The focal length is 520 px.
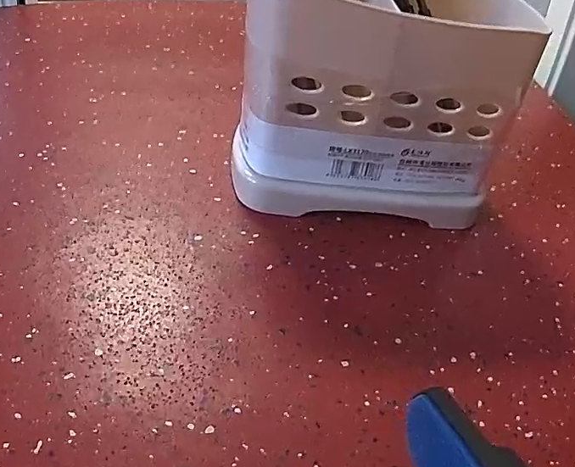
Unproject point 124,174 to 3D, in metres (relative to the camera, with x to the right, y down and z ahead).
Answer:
(-0.097, -0.036, 0.303)

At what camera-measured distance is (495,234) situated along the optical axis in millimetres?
313

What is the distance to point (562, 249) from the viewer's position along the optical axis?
0.31m

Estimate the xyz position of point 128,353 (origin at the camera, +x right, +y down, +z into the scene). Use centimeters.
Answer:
(-6.8, 5.3, 21.7)

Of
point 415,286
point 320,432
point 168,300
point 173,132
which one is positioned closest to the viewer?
point 320,432

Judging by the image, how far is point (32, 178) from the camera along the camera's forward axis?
0.29 meters

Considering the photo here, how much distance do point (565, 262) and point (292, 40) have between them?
0.22 meters

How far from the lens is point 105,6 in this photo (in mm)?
505

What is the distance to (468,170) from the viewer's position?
284 mm

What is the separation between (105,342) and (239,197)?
0.381 feet

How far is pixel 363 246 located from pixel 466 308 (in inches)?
2.60

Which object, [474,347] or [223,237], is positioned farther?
[223,237]

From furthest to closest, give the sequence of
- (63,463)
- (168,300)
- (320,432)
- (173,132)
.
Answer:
(173,132) > (168,300) > (320,432) > (63,463)

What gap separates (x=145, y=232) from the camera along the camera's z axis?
0.27 m

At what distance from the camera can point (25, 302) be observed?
0.23 m

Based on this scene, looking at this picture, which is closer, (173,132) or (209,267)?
(209,267)

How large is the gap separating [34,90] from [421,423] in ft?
1.23

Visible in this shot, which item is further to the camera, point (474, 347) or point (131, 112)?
point (131, 112)

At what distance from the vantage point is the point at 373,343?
24.2 cm

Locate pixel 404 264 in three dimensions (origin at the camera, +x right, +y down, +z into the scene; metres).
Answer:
(0.065, 0.016, 0.283)

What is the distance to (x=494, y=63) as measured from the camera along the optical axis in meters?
0.23

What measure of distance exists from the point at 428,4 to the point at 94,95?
9.70 inches

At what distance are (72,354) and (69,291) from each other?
0.04 meters
